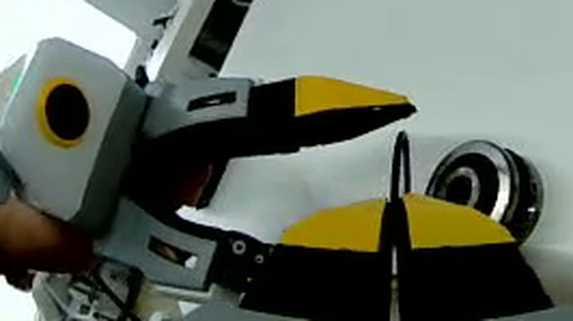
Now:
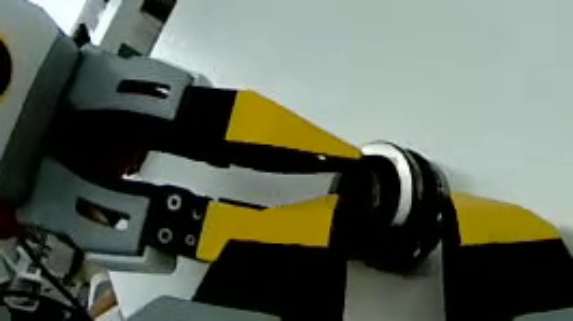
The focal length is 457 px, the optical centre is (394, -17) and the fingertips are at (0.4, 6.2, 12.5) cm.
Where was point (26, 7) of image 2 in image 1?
[97, 59]
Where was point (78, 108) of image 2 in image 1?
[153, 136]
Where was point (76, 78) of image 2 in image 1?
[147, 115]
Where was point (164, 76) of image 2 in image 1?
[229, 86]
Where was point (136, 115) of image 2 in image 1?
[209, 123]
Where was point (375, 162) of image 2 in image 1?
[472, 160]
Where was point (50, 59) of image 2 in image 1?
[122, 103]
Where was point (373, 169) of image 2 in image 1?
[470, 166]
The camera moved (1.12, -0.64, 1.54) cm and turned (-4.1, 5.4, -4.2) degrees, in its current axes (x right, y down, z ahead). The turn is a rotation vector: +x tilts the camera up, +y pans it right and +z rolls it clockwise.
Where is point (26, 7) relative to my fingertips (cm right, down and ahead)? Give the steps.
Match in image 1: (97, 59)
Lens distortion: too large to triangulate
Depth ~ 13.3 cm
Right of the camera ~ -14.1 cm
Down from the camera ~ 0.9 cm
Offset = (right, down, depth) - fingertips = (-14.1, 0.9, 13.3) - (0.4, 6.2, 12.5) = (-14.5, -5.3, 0.8) cm
Between the fingers? no
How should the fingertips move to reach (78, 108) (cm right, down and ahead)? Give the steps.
Match in image 1: (153, 136)
Lens distortion: too large to triangulate
Depth ~ 14.4 cm
Right of the camera ~ -12.5 cm
Down from the camera ~ 5.0 cm
Offset = (right, down, depth) - fingertips = (-12.5, 5.0, 14.4) - (0.4, 6.2, 12.5) = (-12.9, -1.2, 1.9) cm
Between the fingers? no
